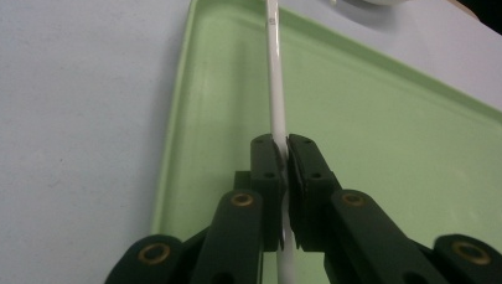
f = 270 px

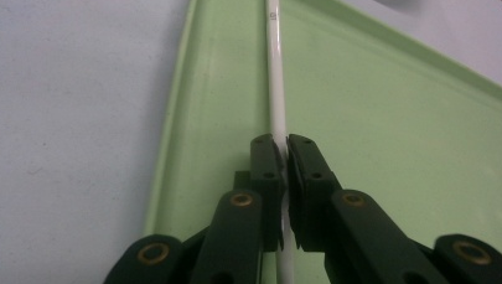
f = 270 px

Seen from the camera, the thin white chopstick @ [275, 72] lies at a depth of 5.2 inches.
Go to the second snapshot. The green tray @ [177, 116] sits 4.1 inches from the camera.
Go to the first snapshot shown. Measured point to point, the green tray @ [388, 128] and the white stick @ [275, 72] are 4.8 inches apart.
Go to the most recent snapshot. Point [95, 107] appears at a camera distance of 3.9 inches.
